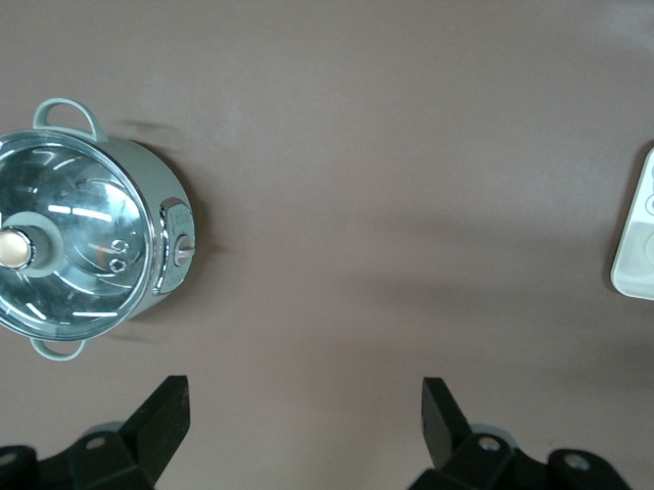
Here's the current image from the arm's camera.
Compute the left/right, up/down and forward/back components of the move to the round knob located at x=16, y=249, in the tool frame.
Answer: Left: 11.9 in, up: 1.7 in and forward: 9.0 in.
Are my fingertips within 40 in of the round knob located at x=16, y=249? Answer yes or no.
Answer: Yes.
